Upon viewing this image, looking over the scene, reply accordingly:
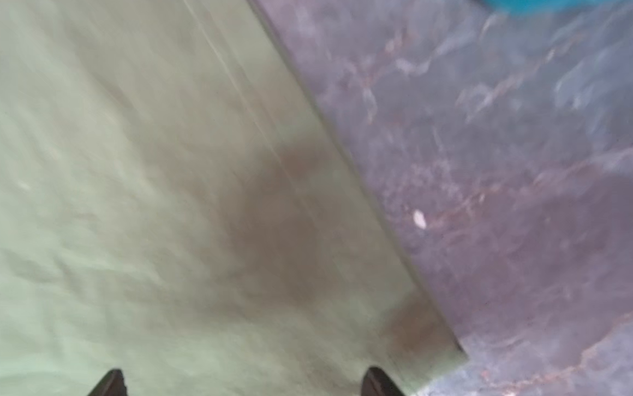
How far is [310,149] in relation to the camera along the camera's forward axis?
14.6cm

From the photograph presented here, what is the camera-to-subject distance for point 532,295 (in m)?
0.15

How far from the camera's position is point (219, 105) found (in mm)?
142

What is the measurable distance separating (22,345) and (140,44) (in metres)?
0.13

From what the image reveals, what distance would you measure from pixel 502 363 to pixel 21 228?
0.19 meters

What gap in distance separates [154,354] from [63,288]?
0.04 meters

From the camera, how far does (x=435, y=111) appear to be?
150 mm

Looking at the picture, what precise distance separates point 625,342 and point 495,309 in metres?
0.04

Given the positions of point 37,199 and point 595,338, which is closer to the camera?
point 37,199

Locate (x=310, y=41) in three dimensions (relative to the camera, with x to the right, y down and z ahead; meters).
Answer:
(-0.004, -0.058, 0.146)

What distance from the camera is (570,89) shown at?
0.15 m

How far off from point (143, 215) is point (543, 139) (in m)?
0.15

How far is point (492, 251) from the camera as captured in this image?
15.2 cm

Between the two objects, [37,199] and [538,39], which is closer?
[37,199]

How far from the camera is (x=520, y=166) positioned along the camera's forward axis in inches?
6.02

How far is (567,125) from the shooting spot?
0.15 meters

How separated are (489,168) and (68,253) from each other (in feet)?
0.55

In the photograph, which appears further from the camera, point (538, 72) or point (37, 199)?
point (538, 72)

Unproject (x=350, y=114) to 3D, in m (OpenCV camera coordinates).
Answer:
(0.011, -0.030, 0.147)

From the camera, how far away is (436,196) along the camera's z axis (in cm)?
15.0

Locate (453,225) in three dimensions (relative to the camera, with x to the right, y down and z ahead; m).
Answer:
(0.048, 0.009, 0.150)
